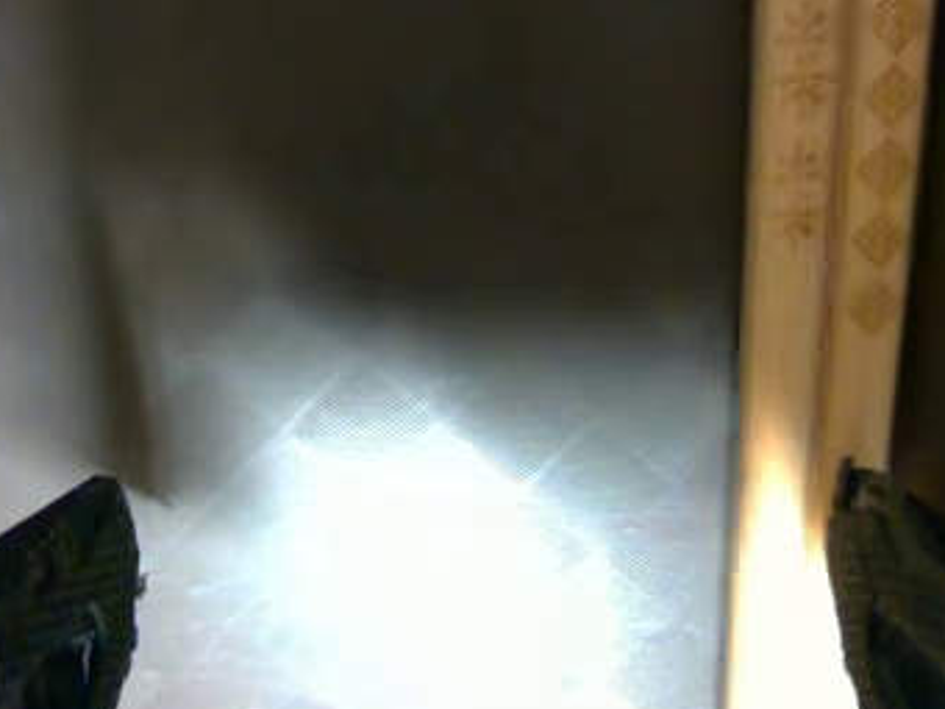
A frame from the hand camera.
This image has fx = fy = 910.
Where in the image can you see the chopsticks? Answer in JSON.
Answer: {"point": [826, 145]}
